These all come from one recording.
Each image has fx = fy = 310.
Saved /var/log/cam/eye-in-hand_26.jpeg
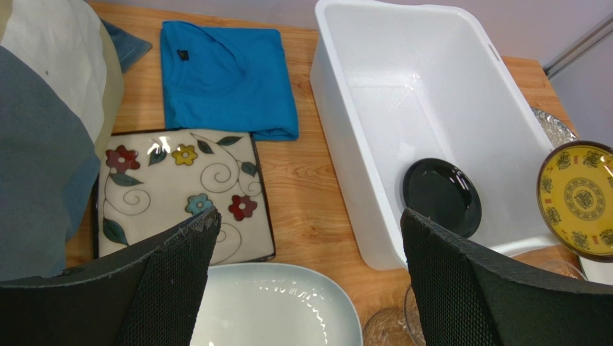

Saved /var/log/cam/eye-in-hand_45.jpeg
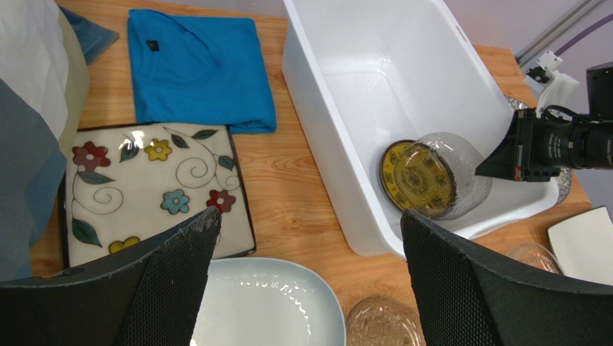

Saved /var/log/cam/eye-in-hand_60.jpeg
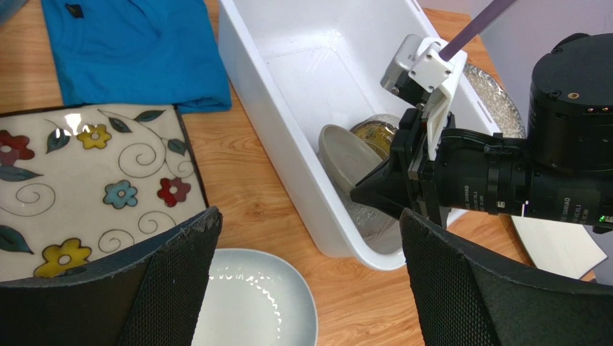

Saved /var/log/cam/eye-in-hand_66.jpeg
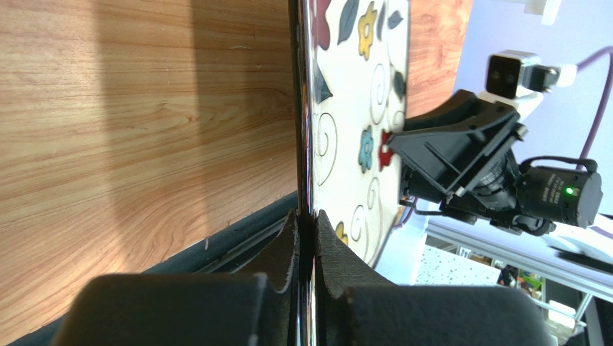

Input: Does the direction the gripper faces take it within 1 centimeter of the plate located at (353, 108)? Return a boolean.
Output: false
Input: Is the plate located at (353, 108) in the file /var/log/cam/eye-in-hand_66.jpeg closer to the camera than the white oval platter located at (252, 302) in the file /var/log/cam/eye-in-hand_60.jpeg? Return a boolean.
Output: true
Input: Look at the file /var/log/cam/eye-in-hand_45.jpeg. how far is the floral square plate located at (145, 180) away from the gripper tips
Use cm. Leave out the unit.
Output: 35.1
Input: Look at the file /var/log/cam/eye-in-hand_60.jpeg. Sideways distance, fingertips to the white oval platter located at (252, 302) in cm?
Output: left by 7.2
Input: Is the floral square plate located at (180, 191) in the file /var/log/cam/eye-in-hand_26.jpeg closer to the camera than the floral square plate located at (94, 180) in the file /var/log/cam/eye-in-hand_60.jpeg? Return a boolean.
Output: false
